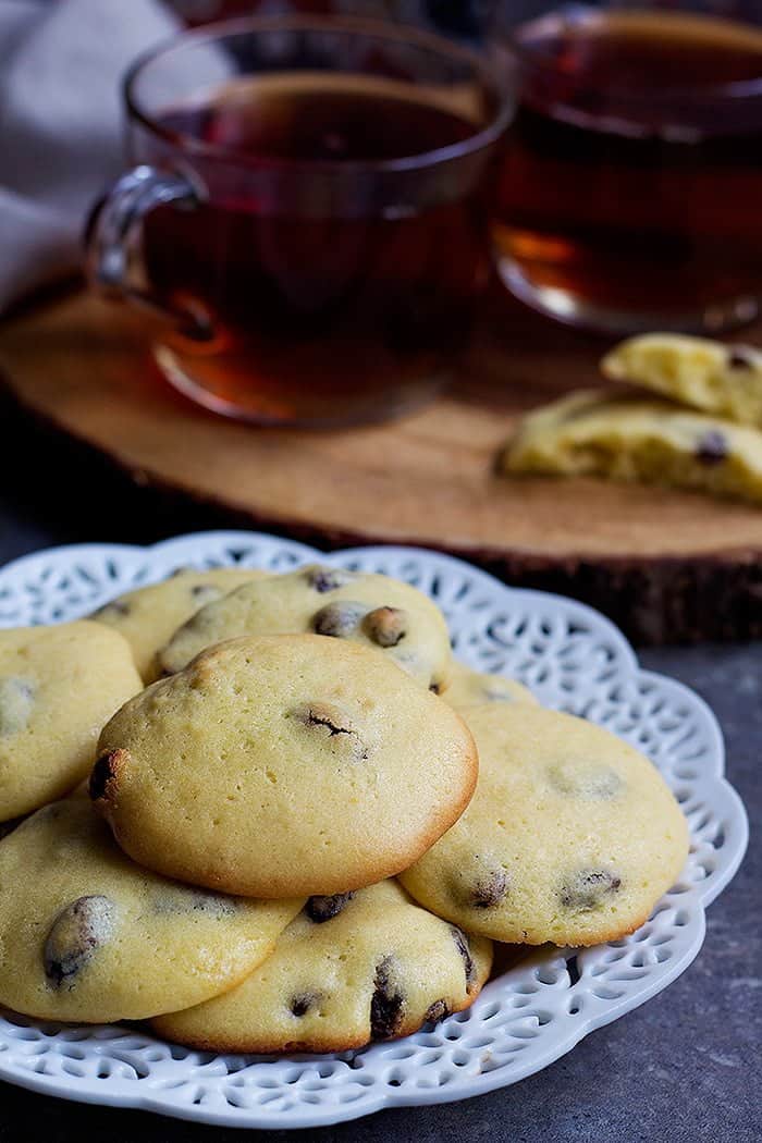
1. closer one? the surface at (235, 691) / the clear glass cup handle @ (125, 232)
The surface at (235, 691).
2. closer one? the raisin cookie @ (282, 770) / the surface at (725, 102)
The raisin cookie @ (282, 770).
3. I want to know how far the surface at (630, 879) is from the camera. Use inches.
The camera is 14.5 inches from the surface at (630, 879).
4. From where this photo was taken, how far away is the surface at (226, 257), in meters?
That's 0.498 meters.
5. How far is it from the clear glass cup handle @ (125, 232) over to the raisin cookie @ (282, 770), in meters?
I get 0.186 meters.
